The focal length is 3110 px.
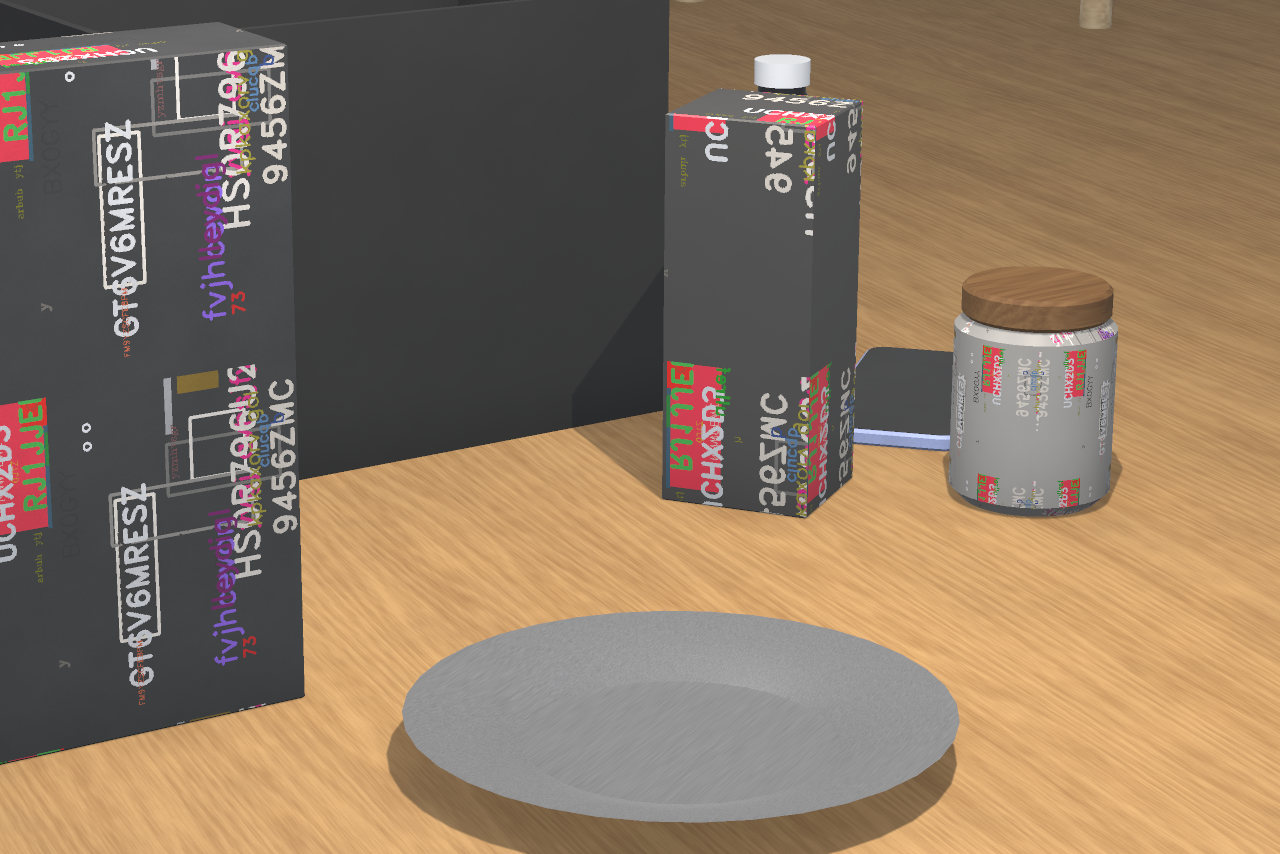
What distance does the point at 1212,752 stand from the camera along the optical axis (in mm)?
1181

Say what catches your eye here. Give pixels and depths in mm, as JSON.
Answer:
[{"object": "box", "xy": [760, 299], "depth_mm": 1422}, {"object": "jar", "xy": [1033, 391], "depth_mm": 1425}]

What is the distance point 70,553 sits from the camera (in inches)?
45.50

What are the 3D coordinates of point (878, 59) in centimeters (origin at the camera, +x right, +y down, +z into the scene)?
(19.8, -30.6, 258.7)

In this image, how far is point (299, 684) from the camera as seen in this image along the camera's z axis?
1225mm

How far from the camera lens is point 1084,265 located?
75.31 inches

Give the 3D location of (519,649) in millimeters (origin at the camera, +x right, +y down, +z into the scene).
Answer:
(-48, 89, 1240)

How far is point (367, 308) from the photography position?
4.896 ft

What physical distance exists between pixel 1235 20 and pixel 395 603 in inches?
64.87

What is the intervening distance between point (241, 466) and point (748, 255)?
1.053ft

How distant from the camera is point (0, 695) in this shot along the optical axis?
1154 mm

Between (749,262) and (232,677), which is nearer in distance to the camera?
(232,677)

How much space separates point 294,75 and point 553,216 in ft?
0.544

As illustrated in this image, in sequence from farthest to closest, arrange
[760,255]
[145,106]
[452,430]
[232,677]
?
1. [452,430]
2. [760,255]
3. [232,677]
4. [145,106]

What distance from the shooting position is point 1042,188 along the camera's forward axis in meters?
2.120

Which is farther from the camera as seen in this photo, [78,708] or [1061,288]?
[1061,288]

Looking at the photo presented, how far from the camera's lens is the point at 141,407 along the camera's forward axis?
45.53 inches

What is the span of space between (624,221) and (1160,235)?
21.44 inches
